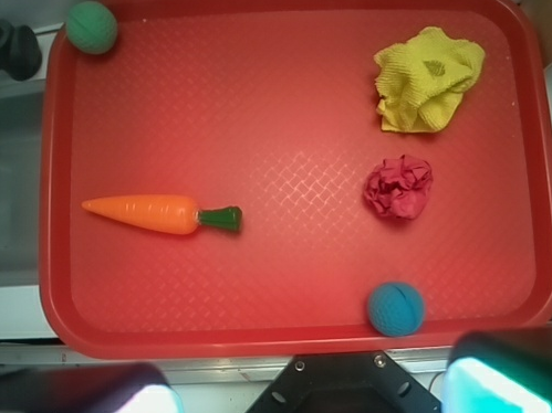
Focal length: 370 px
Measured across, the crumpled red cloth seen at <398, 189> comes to 0.047 m.
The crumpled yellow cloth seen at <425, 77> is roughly 0.078 m across.
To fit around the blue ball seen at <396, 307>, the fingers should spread 0.040 m.
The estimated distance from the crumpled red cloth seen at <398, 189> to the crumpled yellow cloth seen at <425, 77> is 0.084 m.
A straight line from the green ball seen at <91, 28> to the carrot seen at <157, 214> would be 0.156 m long.
